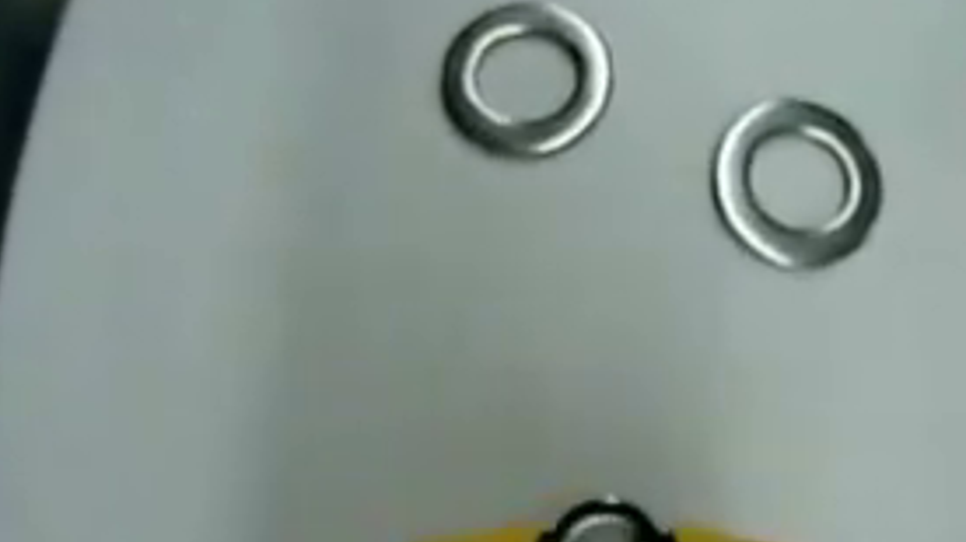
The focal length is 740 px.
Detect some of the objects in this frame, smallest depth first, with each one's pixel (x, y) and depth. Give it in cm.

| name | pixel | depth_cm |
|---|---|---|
| silver metal washer | [736, 208] | 14.3 |
| silver metal washer | [491, 131] | 14.8 |

